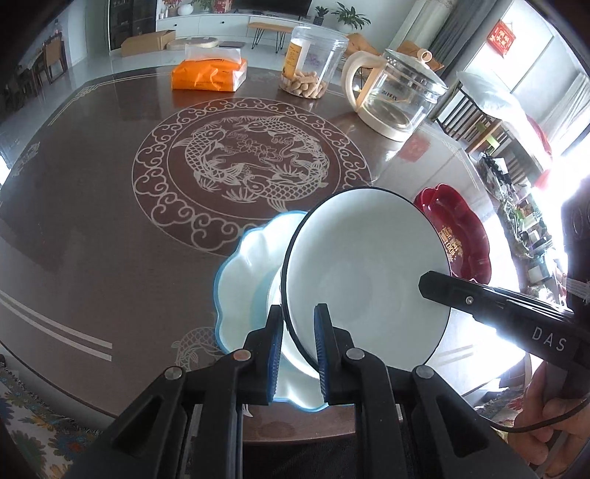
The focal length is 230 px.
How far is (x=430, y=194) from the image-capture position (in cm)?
29.4

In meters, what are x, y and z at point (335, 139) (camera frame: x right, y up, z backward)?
(0.063, 0.196, -0.353)

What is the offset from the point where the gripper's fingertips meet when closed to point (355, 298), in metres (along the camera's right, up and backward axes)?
(0.037, 0.006, -0.010)

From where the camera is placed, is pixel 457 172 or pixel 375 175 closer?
pixel 375 175

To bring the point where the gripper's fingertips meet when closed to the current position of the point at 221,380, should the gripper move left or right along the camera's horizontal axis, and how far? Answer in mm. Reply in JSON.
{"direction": "left", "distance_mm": 24}

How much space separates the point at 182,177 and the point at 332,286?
0.234m

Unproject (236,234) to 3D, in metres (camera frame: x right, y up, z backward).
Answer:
(-0.067, 0.021, -0.238)

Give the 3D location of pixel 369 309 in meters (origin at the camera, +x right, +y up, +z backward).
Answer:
(0.046, -0.037, -0.140)

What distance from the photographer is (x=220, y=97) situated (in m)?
0.335

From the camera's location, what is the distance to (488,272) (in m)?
0.263

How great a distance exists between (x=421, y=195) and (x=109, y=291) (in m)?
0.395

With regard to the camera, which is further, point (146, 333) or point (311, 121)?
point (311, 121)

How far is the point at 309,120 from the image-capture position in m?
0.361

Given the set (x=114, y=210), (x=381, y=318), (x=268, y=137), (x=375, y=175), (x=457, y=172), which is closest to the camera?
(x=381, y=318)

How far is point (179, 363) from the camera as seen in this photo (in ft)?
0.565

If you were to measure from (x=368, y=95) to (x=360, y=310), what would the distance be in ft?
1.443

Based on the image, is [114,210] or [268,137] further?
[268,137]

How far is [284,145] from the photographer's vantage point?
0.314 metres

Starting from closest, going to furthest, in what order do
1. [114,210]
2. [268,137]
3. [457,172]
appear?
[114,210] < [268,137] < [457,172]

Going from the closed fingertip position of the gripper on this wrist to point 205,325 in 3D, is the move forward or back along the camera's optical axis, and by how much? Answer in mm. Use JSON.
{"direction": "forward", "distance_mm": 63}

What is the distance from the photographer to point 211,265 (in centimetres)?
21.8

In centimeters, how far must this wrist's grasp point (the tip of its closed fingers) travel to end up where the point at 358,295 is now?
4.1

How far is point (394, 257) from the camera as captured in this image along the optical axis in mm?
144

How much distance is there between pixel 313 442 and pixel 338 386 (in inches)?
7.31

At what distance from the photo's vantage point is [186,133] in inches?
11.01

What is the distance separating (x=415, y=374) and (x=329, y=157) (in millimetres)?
327

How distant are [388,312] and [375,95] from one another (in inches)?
17.12
